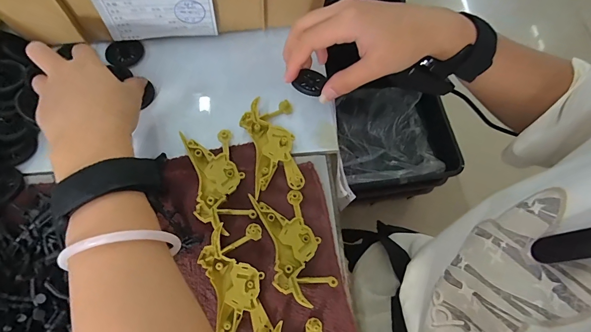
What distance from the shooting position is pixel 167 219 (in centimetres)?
30.6

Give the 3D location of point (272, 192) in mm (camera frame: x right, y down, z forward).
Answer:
(-22, 25, 323)

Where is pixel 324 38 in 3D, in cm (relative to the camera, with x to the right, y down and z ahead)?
(2.4, -10.7, 28.4)

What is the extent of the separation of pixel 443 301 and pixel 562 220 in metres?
0.11

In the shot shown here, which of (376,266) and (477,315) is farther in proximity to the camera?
(376,266)

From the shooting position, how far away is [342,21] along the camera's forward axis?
0.28 meters

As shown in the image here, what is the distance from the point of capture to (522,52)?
12.56 inches

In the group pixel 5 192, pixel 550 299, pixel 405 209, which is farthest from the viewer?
pixel 405 209

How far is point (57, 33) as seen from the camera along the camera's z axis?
0.34 meters

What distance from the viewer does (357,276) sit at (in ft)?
1.44

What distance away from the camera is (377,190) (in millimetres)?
955

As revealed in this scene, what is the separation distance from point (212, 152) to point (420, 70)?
223mm

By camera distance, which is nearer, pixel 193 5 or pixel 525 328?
pixel 525 328

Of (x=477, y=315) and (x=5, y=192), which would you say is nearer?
(x=477, y=315)

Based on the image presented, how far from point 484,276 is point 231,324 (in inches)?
7.80

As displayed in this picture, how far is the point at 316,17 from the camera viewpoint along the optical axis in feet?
0.95

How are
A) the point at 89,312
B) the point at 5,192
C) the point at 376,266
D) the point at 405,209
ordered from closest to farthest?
the point at 89,312
the point at 5,192
the point at 376,266
the point at 405,209

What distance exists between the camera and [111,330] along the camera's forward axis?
0.539 feet

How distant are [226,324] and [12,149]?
0.840 feet

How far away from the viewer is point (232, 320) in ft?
0.93

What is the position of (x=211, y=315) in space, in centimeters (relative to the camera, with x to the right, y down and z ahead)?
(-7.1, 12.6, 28.7)

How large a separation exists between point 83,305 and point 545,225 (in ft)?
0.90

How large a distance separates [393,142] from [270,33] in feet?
2.30
